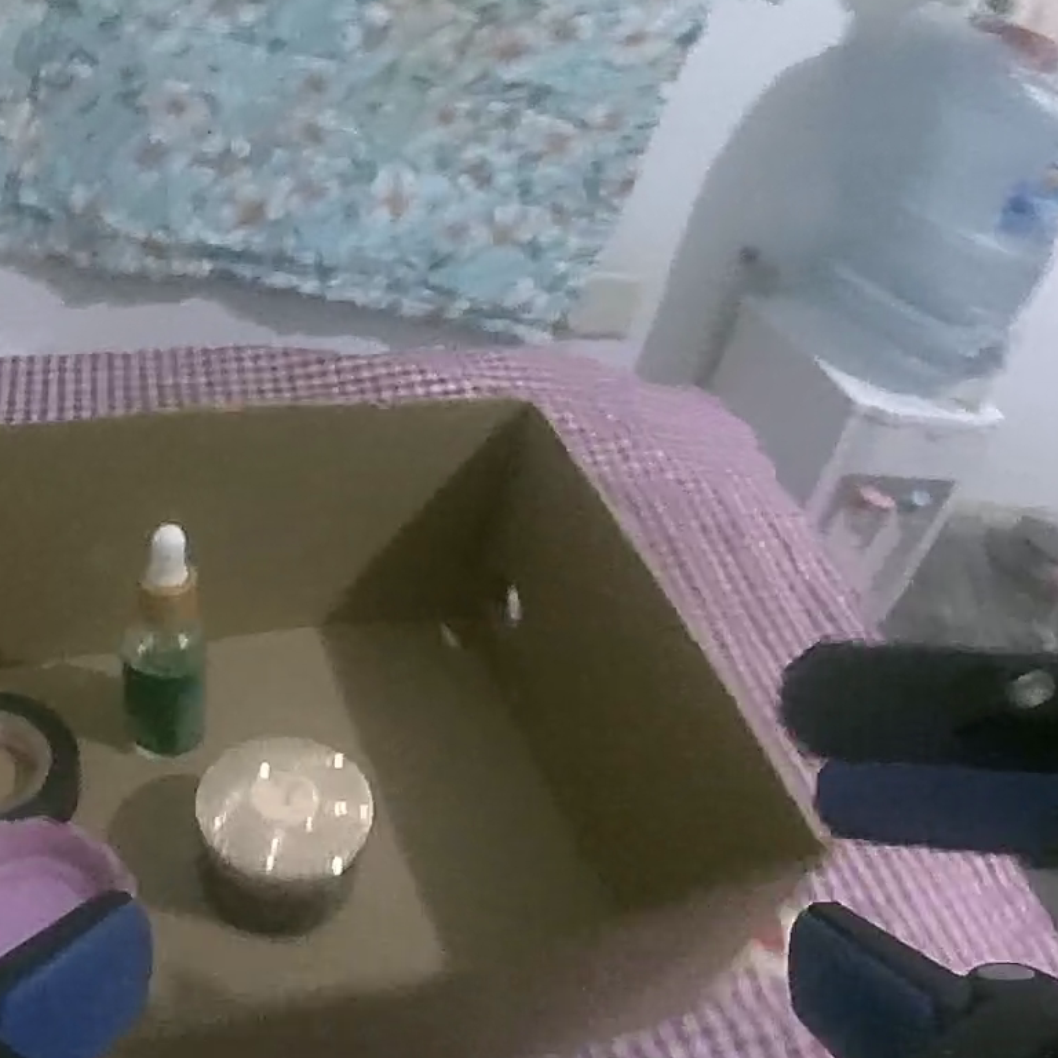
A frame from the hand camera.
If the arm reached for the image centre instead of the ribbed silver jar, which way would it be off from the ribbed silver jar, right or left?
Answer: Right
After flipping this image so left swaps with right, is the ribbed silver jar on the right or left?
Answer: Right
